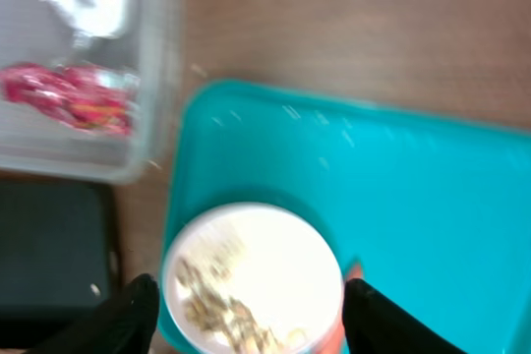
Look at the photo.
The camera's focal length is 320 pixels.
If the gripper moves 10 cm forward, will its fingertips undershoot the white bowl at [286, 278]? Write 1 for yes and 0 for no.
1
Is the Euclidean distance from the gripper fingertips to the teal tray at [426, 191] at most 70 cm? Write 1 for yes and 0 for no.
1
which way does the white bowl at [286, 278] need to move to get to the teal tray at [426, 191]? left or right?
right
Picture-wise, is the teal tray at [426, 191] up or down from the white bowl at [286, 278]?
up
